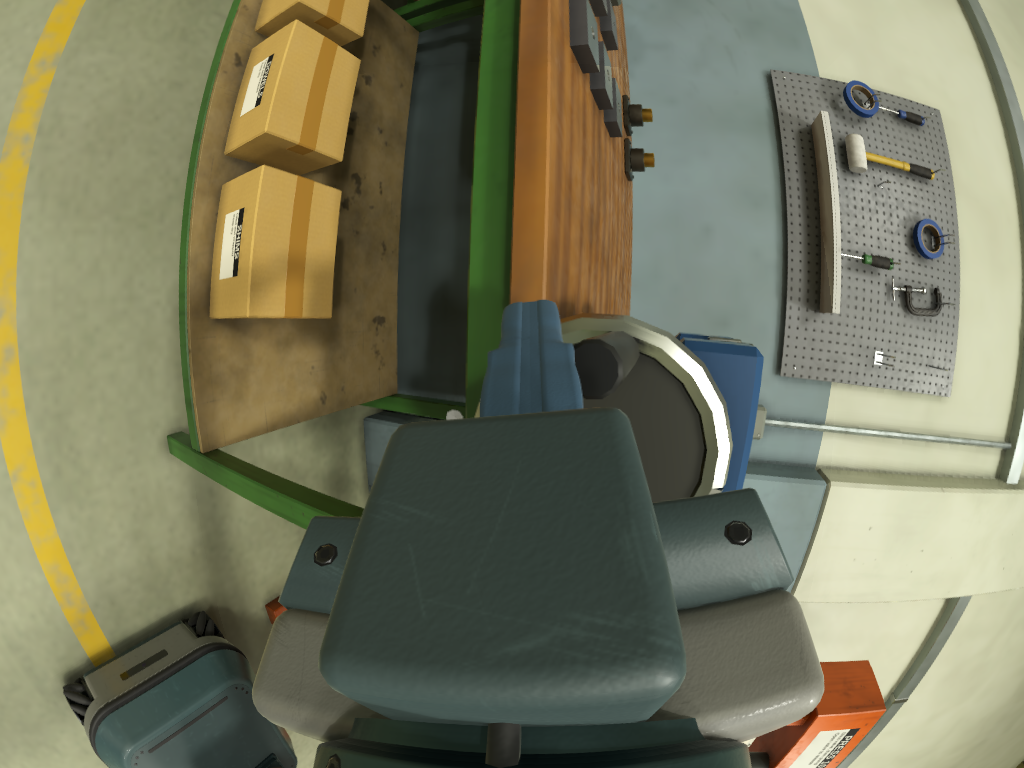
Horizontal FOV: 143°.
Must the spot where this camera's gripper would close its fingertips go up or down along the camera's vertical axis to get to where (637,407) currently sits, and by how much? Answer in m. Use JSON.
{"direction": "down", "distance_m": 0.039}

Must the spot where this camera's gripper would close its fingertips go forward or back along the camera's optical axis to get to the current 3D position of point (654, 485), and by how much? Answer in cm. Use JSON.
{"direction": "forward", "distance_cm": 5.4}

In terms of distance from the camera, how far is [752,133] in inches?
33.77

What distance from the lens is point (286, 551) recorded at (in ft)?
3.41

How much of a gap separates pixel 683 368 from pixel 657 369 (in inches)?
0.60

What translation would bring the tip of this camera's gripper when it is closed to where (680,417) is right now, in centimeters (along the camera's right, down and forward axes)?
(8.3, 4.4, 4.3)

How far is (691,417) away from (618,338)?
0.07 m

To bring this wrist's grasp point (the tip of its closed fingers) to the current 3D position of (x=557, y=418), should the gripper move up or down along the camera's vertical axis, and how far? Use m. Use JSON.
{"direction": "down", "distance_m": 0.030}

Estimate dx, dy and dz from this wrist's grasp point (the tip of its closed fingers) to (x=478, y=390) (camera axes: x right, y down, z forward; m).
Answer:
(-0.038, 0.032, 0.203)

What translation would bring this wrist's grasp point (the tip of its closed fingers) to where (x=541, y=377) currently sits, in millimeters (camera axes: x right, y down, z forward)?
(0, 24, -52)

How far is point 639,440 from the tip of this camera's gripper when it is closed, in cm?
10.0

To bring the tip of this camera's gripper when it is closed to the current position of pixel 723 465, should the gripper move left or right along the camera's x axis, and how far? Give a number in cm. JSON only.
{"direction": "right", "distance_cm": 10.6}

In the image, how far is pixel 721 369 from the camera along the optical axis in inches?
9.25

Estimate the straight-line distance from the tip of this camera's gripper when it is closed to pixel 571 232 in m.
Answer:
0.24

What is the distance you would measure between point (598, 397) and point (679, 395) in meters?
0.09

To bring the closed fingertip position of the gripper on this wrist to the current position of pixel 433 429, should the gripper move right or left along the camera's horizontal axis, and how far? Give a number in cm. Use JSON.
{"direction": "left", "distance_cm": 1.8}

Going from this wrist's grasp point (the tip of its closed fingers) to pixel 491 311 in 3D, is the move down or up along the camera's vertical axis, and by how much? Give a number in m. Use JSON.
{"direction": "up", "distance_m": 0.037}

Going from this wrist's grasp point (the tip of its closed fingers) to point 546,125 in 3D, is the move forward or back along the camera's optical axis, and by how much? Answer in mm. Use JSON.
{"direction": "forward", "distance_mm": 118}

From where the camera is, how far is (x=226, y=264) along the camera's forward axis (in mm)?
577

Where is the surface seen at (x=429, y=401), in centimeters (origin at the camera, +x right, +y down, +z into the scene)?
(-23.0, 4.9, 113.1)
